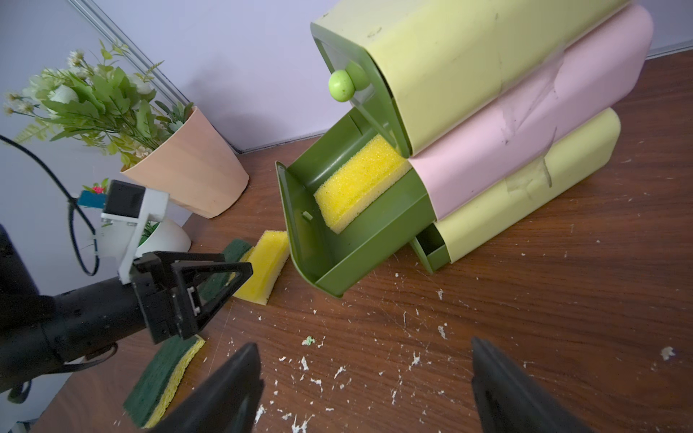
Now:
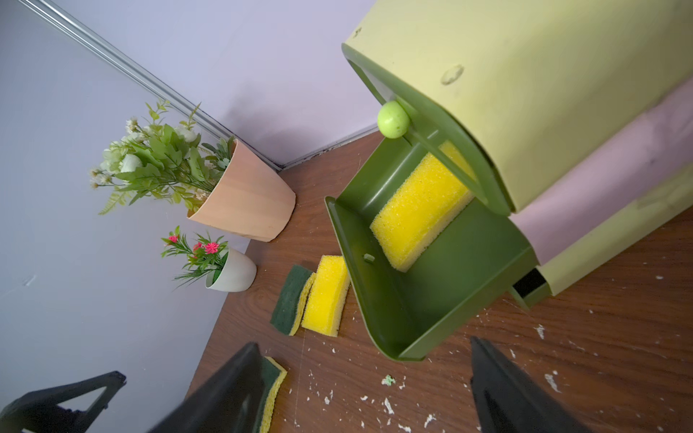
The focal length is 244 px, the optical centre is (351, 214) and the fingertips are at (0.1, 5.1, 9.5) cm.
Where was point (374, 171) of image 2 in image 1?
[325, 150]
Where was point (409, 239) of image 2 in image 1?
[345, 202]
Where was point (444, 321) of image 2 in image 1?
[357, 251]
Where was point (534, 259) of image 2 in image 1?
[430, 208]
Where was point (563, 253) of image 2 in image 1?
[455, 217]
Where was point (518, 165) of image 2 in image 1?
[409, 98]
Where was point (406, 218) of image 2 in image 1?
[345, 186]
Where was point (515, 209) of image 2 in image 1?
[412, 150]
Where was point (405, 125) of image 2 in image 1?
[350, 89]
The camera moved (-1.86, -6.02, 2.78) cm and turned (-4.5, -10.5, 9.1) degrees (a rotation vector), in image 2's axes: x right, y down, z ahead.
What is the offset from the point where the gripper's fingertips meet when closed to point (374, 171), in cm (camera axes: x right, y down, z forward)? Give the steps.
Match in image 1: (325, 150)
Lens distortion: small
Corrected for the turn = (325, 150) rotated by (4.5, 10.5, -9.1) degrees = (358, 131)
Disparity in y = 131 - 171 = -40 px
Pixels from centre = 131 - 214 = -83 px
Depth = (focal length * move down - pixels from centre * move ahead) / disparity = (244 * (-6.02) - (-83) * 2.78) / (-40) = (-1468.88 - (-230.74)) / (-40) = -1238.14 / (-40) = 31.0 cm
Right of the camera ~ 2.9 cm
Down from the camera ~ -5.1 cm
Offset = (right, down, depth) - fingertips = (2.9, -5.1, 31.0) - (0.1, 5.1, 9.5) = (2.8, -10.2, 21.5) cm
Between the fingers? no
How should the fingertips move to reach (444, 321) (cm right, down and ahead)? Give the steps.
Match in image 1: (357, 251)
Lens distortion: small
Corrected for the turn = (357, 251) rotated by (4.5, 10.5, -9.1) degrees = (406, 227)
Disparity in y = 227 - 321 = -94 px
Pixels from centre = 227 - 214 = 13 px
Depth = (focal length * move down - pixels from centre * move ahead) / disparity = (244 * (-6.02) - 13 * 2.78) / (-94) = (-1468.88 - 36.14) / (-94) = -1505.02 / (-94) = 16.0 cm
Right of the camera ~ 6.1 cm
Down from the camera ~ 6.6 cm
Offset = (right, down, depth) - fingertips = (6.1, 6.6, 16.0) - (0.1, 5.1, 9.5) = (6.0, 1.5, 6.5) cm
Between the fingers? no
